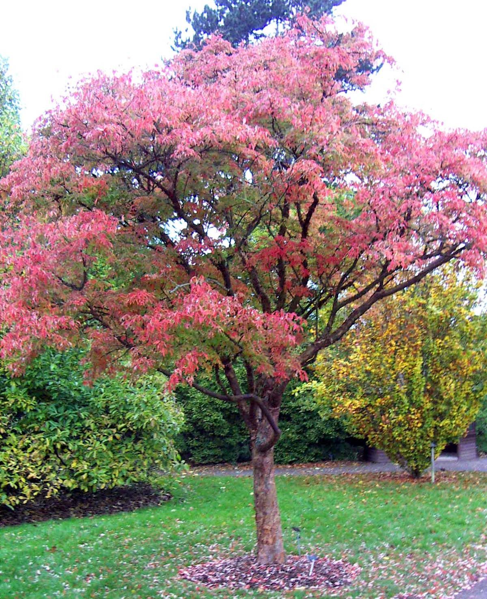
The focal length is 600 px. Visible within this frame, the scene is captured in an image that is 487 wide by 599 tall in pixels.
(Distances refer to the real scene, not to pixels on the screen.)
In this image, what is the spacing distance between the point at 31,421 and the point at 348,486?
19.4ft

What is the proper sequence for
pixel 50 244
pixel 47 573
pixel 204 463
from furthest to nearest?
1. pixel 204 463
2. pixel 47 573
3. pixel 50 244

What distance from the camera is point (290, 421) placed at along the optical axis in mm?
15453

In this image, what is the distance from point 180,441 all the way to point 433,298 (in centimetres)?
763

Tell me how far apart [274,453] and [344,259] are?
1004 cm

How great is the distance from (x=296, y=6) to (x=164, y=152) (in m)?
12.8

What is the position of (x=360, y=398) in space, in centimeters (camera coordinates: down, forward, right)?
(187, 1145, 223)

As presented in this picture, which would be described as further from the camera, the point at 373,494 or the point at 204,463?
the point at 204,463

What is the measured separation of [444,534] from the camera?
24.9ft

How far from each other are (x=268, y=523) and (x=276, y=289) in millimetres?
2608

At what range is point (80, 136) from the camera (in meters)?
5.55

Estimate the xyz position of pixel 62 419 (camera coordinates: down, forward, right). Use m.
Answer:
(1.92, 9.64, -2.89)

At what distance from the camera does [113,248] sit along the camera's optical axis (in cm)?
579

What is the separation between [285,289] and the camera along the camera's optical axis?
6793 millimetres

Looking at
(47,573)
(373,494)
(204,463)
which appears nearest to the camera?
(47,573)

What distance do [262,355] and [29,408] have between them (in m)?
5.34

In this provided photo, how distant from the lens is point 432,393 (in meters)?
11.2

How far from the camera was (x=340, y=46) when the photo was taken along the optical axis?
6.66 m

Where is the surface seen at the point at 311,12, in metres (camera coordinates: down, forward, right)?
(-6.67, 14.02, 1.58)

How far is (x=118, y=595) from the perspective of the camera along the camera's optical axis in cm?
558

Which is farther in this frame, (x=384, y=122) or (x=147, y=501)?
(x=147, y=501)

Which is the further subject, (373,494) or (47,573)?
(373,494)

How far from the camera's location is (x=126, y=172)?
613 cm
